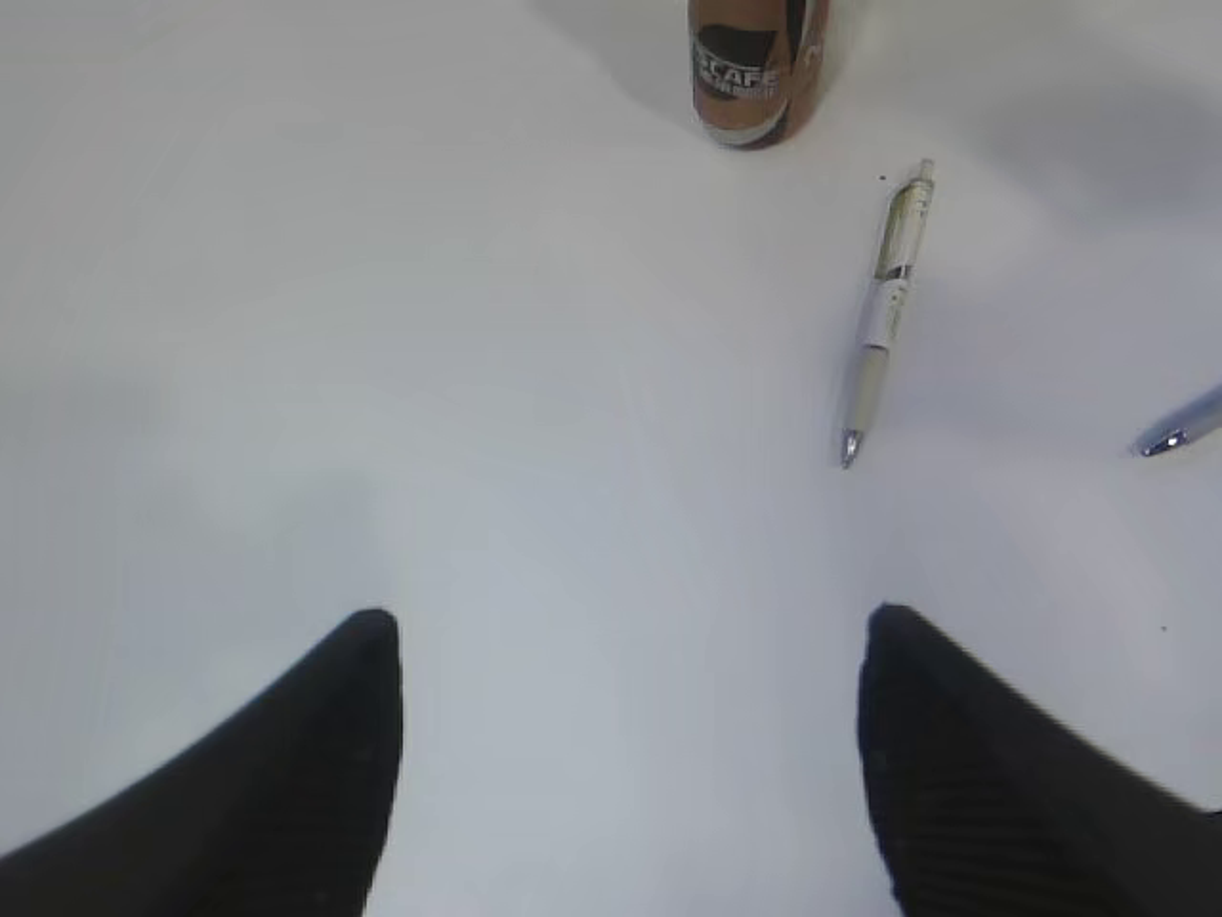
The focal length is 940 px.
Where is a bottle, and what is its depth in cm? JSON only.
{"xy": [757, 48], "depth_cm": 37.3}
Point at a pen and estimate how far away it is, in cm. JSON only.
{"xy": [909, 205], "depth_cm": 42.2}
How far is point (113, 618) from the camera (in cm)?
42.7
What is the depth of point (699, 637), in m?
0.394
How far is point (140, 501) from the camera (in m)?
0.439
